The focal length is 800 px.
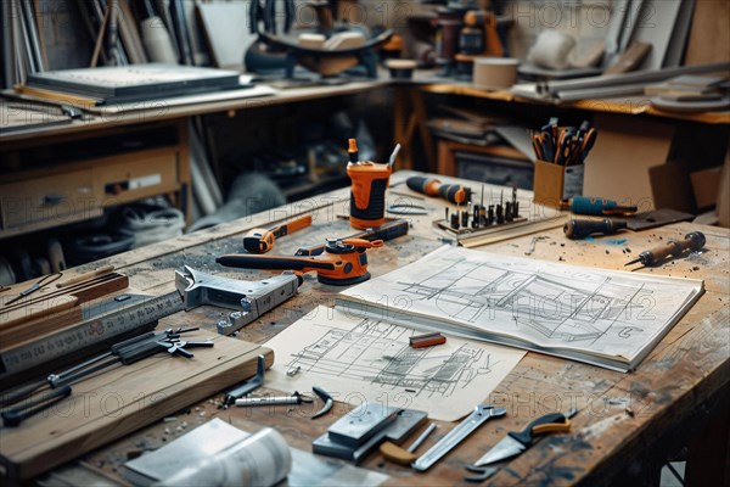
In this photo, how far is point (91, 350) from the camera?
1269mm

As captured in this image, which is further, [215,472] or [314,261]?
[314,261]

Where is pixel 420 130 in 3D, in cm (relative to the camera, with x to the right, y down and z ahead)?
(30, -61, 429)

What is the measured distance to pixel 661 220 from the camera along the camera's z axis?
2.00 metres

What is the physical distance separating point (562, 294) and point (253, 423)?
2.29 ft

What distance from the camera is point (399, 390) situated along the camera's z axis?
48.0 inches

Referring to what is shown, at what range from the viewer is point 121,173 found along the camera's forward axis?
3.05m

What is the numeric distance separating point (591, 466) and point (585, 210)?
44.8 inches

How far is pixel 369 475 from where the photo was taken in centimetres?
101

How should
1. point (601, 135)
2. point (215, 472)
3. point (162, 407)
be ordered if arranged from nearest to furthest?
point (215, 472) → point (162, 407) → point (601, 135)

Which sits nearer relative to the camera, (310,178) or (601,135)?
(601,135)

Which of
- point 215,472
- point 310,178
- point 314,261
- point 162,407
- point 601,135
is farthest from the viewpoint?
point 310,178

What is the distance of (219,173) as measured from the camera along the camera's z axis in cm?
417

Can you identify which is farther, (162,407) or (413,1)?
(413,1)

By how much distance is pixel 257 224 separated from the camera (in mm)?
2016

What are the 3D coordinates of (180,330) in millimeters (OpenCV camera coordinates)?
(-311, 147, 1345)

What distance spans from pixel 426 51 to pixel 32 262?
8.14ft

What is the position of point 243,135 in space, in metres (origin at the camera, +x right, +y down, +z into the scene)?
(-0.66, -0.59, 4.34)

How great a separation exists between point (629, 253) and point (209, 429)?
109 centimetres

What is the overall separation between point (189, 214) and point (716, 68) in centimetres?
236

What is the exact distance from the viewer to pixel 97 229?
3.21 meters

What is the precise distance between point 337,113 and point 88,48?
138 cm

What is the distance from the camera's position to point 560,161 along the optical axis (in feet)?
6.94
